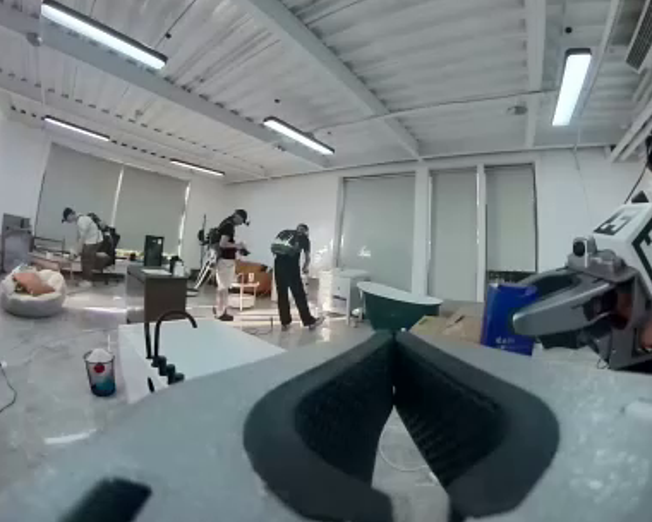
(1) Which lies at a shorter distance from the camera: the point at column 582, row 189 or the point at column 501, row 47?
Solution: Should be the point at column 501, row 47.
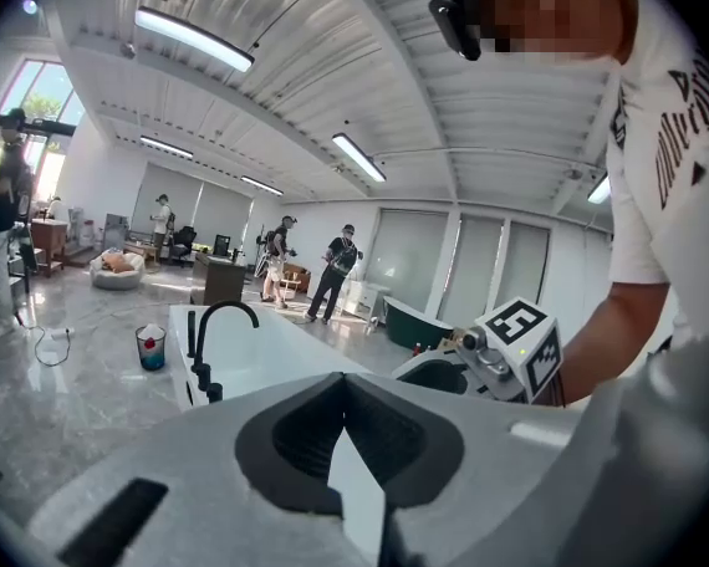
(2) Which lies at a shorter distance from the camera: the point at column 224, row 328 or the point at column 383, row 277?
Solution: Should be the point at column 224, row 328.
